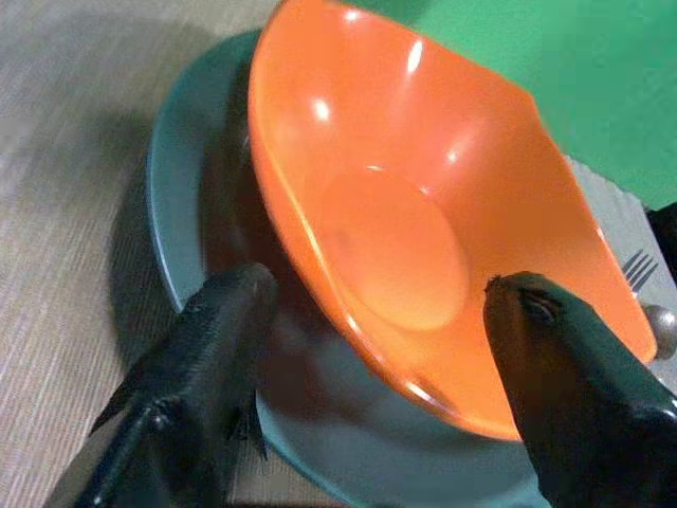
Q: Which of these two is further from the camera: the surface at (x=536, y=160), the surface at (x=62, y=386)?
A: Probably the surface at (x=536, y=160).
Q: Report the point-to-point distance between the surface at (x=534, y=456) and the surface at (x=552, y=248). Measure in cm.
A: It comes to 16.8 cm.
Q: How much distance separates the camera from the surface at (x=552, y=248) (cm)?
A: About 22.4 cm from the camera.
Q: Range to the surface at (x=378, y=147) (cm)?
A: About 22.3 cm.
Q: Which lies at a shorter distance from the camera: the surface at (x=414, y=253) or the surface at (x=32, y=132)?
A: The surface at (x=32, y=132) is in front.
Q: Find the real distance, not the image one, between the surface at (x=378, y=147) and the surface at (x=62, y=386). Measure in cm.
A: Looks like 16.9 cm.
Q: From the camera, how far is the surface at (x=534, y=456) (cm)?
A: Maybe 7.8 cm.
